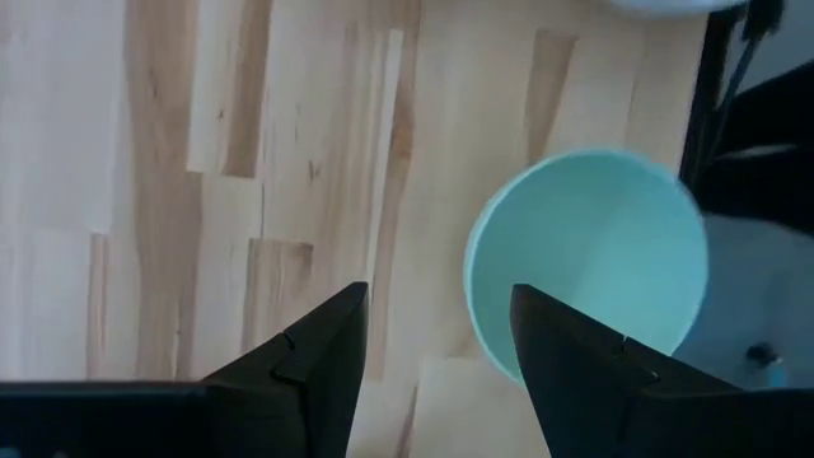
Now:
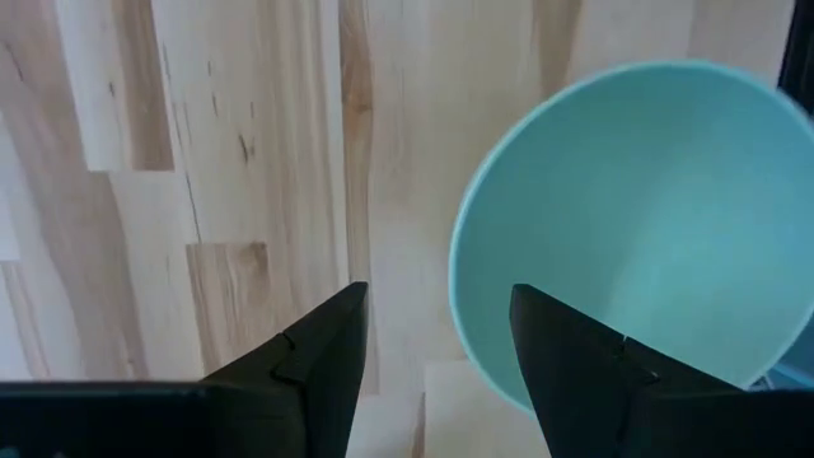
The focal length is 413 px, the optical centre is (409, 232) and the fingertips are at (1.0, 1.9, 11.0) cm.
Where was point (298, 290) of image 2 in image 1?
[332, 285]
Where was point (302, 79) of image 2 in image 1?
[363, 127]
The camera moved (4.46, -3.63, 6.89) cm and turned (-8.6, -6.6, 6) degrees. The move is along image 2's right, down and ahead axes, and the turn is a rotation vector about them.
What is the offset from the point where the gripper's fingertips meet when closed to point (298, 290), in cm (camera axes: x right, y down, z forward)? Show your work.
Match in image 1: (332, 285)
Lens distortion: small
Without the rotation = (332, 285) rotated by (8.6, 6.6, -6) degrees = (383, 228)
Disparity in x = 383 - 298 = 85 px
Pixels from centre = 383 - 409 = -26 px
Depth = (focal length * move right - pixels from centre * move ahead) / disparity = (413 * 4.46 - (-26) * 6.89) / 85 = (1841.98 - (-179.14)) / 85 = 2021.12 / 85 = 23.8 cm
Right of the camera = (x - centre x) * depth / focal length = (298 - 409) * 23.8 / 413 = -6.4 cm
Down from the camera = (y - centre y) * depth / focal length = (290 - 232) * 23.8 / 413 = 3.3 cm
From the fingertips = (right, down, depth) - fingertips = (-6.4, 3.3, 23.8) - (1.0, 1.9, 11.0) = (-7.4, 1.4, 12.8) cm
Is that point where the fingertips would close? no
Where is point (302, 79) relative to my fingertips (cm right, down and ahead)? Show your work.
Match in image 1: (363, 127)
Lens distortion: small
Without the rotation = (363, 127) rotated by (8.6, 6.6, -6) degrees = (395, 62)
Disparity in x = 395 - 302 = 93 px
Pixels from centre = 395 - 409 = -14 px
Depth = (focal length * move right - pixels from centre * move ahead) / disparity = (413 * 4.46 - (-14) * 6.89) / 93 = (1841.98 - (-96.46)) / 93 = 1938.44 / 93 = 20.8 cm
Right of the camera = (x - centre x) * depth / focal length = (302 - 409) * 20.8 / 413 = -5.4 cm
Down from the camera = (y - centre y) * depth / focal length = (79 - 232) * 20.8 / 413 = -7.7 cm
From the fingertips = (right, down, depth) - fingertips = (-5.4, -7.7, 20.8) - (1.0, 1.9, 11.0) = (-6.4, -9.6, 9.8) cm
Is that point where the fingertips would close? no
